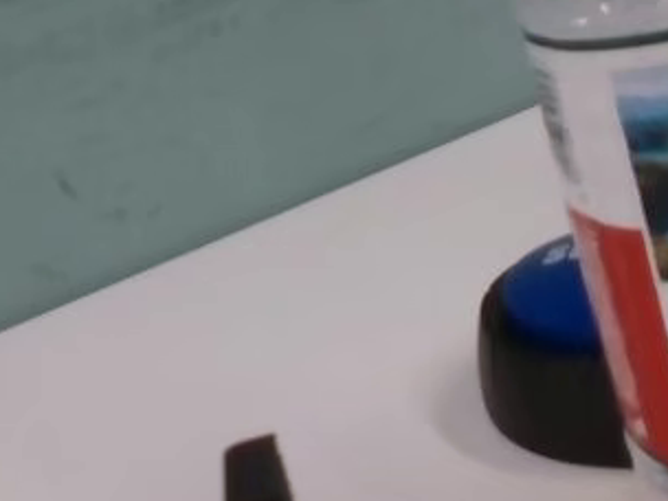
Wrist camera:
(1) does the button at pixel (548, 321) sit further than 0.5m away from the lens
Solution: No.
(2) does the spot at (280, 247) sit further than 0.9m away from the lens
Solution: No.
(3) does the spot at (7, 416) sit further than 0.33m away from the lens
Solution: Yes.
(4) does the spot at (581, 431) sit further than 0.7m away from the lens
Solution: No.
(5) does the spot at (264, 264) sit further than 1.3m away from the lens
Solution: No.
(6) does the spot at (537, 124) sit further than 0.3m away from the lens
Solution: Yes.
